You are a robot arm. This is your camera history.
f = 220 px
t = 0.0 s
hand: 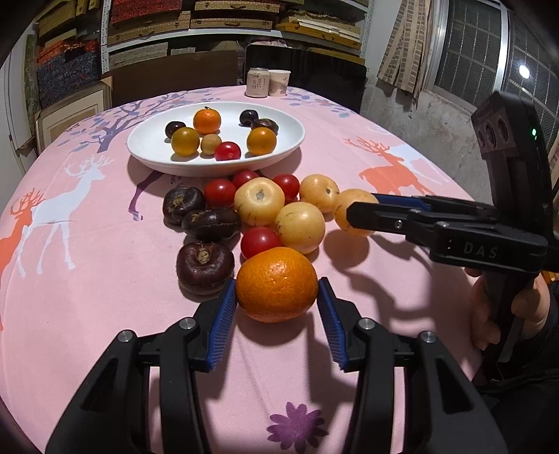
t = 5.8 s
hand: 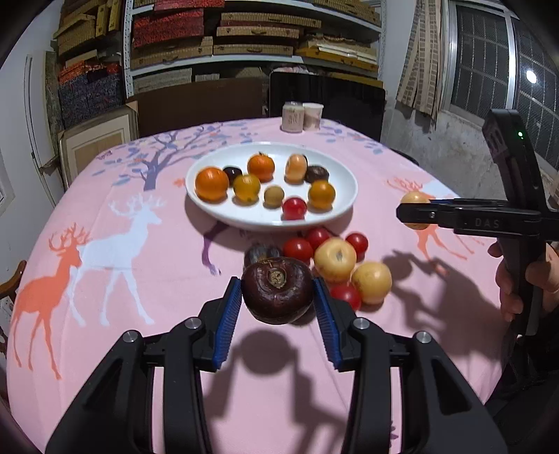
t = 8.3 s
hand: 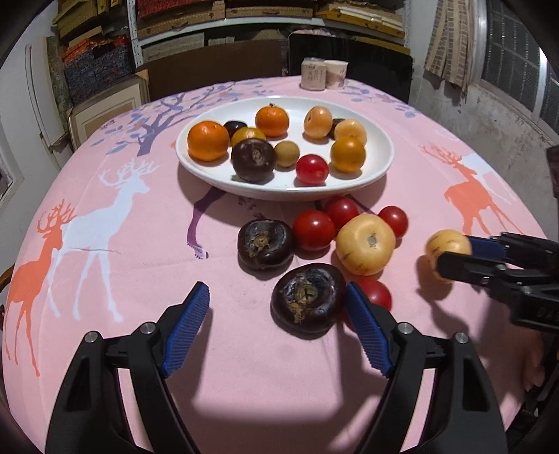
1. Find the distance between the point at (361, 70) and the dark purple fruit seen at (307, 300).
1706 mm
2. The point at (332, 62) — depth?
436 mm
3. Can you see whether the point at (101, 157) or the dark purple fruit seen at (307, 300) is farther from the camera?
The point at (101, 157)
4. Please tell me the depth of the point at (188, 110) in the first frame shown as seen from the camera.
332 mm
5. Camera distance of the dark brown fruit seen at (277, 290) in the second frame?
114 mm
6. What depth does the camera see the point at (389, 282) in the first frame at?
163 mm
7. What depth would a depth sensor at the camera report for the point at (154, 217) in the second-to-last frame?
271 mm
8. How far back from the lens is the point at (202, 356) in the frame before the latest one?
61 mm
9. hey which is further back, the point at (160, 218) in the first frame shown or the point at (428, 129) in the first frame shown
The point at (428, 129) in the first frame shown
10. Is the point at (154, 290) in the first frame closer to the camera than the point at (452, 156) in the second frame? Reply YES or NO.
YES
